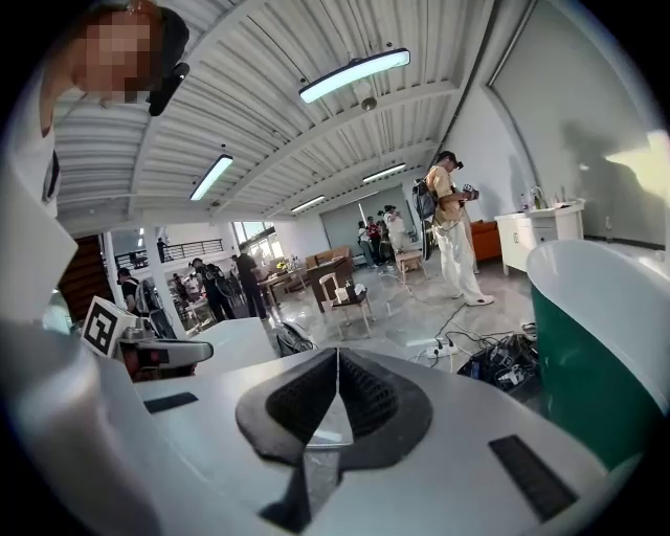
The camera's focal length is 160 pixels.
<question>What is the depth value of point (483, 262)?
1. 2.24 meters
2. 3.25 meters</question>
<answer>1. 2.24 meters</answer>
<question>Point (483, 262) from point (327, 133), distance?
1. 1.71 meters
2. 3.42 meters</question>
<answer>2. 3.42 meters</answer>
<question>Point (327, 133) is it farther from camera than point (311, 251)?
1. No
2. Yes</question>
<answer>1. No</answer>
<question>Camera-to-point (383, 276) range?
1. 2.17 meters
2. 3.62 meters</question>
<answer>2. 3.62 meters</answer>
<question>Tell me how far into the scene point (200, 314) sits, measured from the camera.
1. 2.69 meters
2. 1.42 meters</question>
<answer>1. 2.69 meters</answer>
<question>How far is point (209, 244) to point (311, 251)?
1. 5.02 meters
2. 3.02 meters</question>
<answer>2. 3.02 meters</answer>
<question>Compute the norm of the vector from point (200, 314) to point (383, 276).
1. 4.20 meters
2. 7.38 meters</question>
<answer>1. 4.20 meters</answer>
